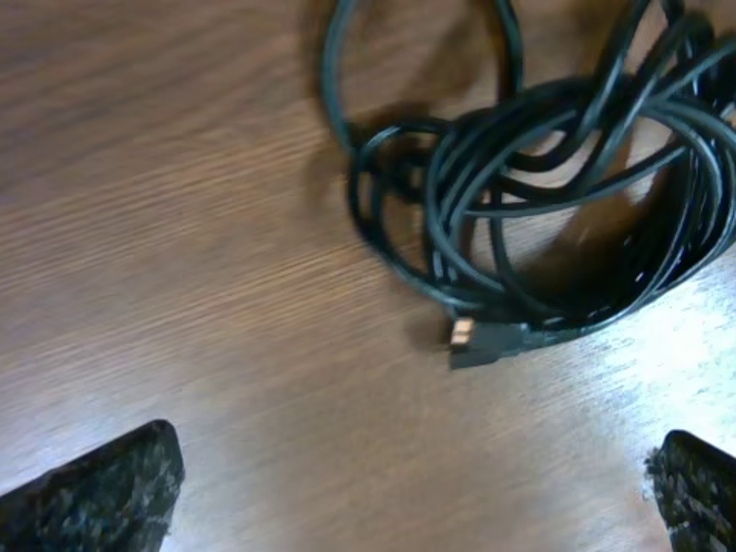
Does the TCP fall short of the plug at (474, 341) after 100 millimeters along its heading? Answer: no
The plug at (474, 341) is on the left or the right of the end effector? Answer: right
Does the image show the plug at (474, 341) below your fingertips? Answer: no
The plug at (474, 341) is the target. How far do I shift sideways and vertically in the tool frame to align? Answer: right 18 millimeters and down 30 millimeters
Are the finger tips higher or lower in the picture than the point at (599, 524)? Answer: higher
